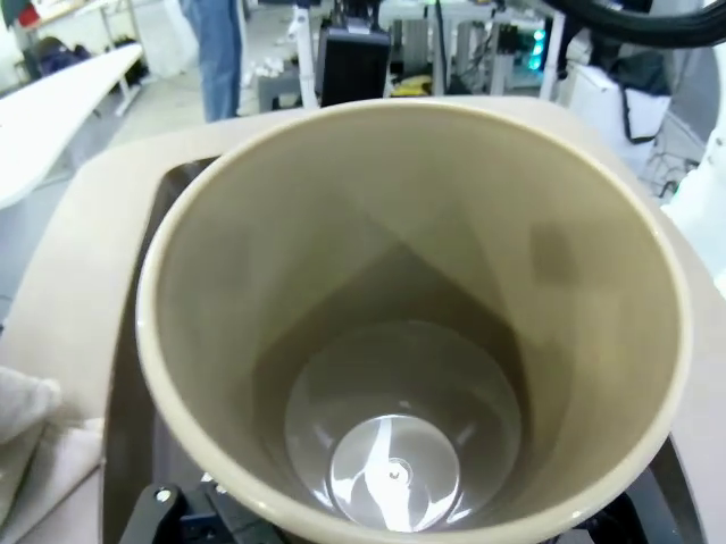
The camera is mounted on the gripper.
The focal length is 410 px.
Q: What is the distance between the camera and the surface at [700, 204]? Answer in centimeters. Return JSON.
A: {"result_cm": 39.4}
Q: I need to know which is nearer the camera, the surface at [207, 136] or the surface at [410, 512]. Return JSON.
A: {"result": "surface at [410, 512]"}
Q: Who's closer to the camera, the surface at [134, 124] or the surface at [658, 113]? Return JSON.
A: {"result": "surface at [658, 113]"}
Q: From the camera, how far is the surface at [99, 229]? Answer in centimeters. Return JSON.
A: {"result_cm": 31.0}
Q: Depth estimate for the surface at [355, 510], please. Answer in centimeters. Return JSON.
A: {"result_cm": 14.3}
